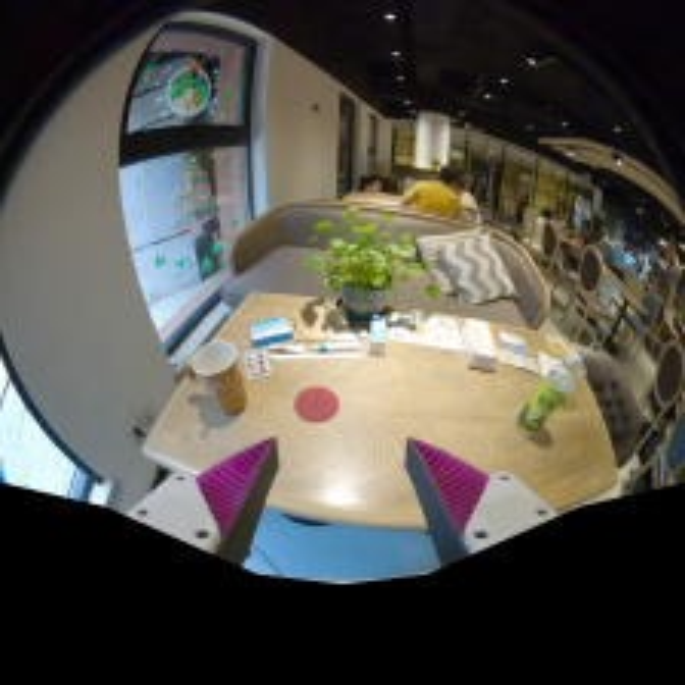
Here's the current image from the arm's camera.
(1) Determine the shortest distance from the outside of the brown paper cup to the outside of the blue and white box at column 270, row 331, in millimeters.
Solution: About 138 mm.
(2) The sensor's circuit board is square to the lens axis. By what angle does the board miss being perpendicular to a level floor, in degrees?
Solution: About 40 degrees.
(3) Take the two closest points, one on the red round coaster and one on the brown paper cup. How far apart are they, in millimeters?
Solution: About 92 mm.
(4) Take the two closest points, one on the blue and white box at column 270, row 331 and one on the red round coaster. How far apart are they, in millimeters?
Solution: About 167 mm.
